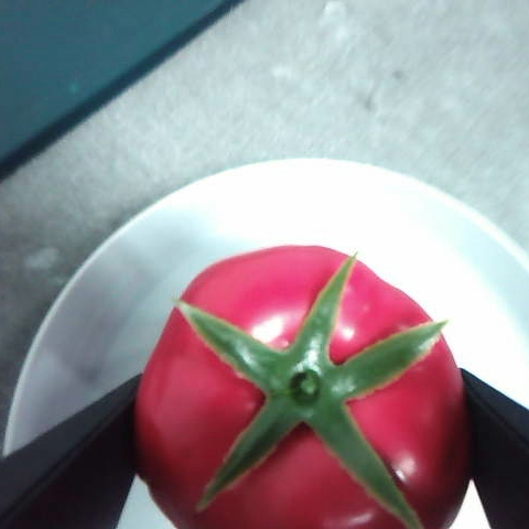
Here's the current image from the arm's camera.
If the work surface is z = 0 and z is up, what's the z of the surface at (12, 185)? It's 0.0 cm up.
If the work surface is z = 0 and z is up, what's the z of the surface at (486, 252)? Its height is 1.5 cm.
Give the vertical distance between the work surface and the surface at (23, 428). Its height is 1.7 cm.
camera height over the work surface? The camera is at 17.9 cm.
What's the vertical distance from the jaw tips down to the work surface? The tips are 5.5 cm up.
